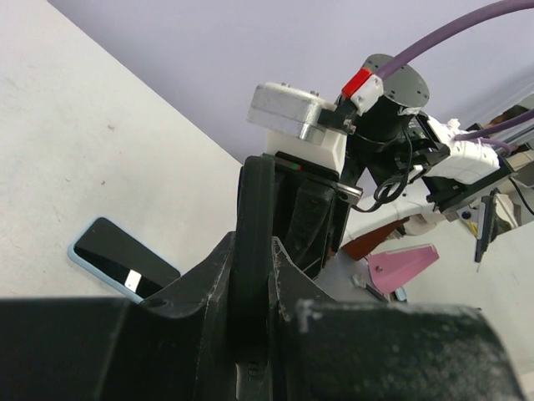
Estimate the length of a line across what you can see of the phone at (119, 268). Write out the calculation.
Real size ≈ 7.2 cm
Endpoints: (108, 284), (139, 242)
Size in the image = √((139 − 108)² + (284 − 242)²) = 52 px
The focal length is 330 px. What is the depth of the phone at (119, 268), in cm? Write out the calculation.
Depth = focal length × real size ÷ size in the image = 330 × 7.2 ÷ 52 = 45.7 cm
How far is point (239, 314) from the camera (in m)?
0.096
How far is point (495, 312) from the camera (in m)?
1.991
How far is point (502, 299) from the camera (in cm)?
199.5
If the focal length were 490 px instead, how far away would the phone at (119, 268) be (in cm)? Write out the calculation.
Depth = focal length × real size ÷ size in the image = 490 × 7.2 ÷ 52 = 67.8 cm
